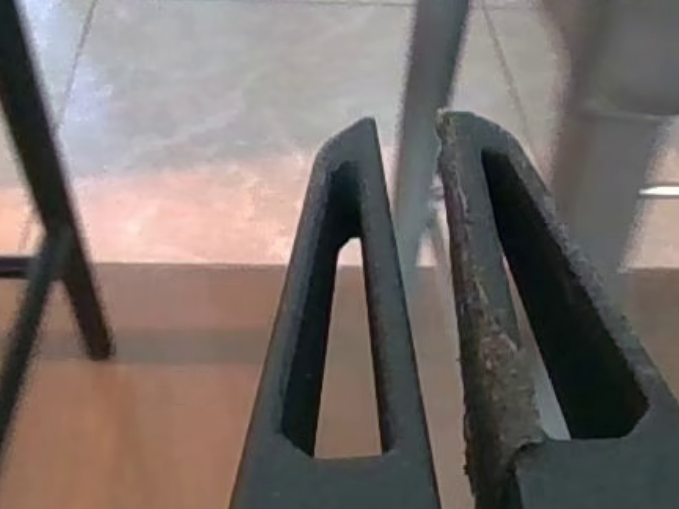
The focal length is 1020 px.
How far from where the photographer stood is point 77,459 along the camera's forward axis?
913 mm

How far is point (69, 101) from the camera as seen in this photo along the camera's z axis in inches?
52.17

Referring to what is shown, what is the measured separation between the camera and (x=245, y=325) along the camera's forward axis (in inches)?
41.07

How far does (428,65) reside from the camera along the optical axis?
2.792ft

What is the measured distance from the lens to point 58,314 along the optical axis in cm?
104.2

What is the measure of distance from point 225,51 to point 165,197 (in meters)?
0.33

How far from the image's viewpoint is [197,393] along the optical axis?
3.194 feet

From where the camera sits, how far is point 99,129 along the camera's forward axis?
127.7 cm

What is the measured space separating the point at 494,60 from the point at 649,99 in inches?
41.71

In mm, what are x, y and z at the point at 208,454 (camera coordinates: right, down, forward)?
(-118, 178, 923)

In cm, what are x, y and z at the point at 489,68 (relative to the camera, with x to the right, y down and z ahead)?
(21.4, -26.8, 143.2)

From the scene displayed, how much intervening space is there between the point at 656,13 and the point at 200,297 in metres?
0.74

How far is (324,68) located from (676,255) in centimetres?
53.9

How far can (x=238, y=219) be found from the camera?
45.67 inches

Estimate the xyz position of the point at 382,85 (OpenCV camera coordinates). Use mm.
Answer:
(58, -232, 1367)

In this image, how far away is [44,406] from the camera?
952 millimetres

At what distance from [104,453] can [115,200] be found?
14.03 inches
